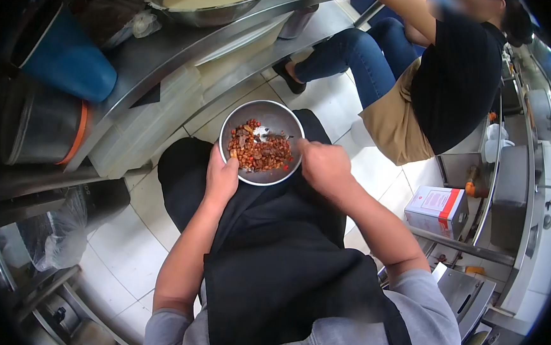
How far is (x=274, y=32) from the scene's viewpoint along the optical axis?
51.3 cm

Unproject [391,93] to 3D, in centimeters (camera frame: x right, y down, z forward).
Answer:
(32.7, -22.0, 44.7)

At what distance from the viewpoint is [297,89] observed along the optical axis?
781mm

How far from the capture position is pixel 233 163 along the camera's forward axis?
15.20 inches

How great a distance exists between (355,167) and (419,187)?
590mm

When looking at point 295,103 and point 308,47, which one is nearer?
point 308,47

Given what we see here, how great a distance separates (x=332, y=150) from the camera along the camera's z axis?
0.343 m

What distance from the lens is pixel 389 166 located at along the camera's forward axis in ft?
3.044

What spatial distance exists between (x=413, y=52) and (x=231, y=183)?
28.72 inches

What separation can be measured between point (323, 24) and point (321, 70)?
0.334 meters

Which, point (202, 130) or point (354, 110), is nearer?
point (202, 130)

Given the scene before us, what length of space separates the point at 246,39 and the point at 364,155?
0.756 metres

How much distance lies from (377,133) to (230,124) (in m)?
0.430

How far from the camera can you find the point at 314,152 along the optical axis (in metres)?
0.339

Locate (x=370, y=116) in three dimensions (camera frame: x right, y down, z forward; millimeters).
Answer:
(290, -169, 528)

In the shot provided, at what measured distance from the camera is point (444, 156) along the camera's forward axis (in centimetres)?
102.1

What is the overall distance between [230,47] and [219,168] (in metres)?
0.271

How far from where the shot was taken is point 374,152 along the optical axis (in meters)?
0.888

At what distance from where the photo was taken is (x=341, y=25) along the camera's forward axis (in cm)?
65.8

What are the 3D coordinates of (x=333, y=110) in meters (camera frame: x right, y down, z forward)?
(0.274, -0.291, 0.858)
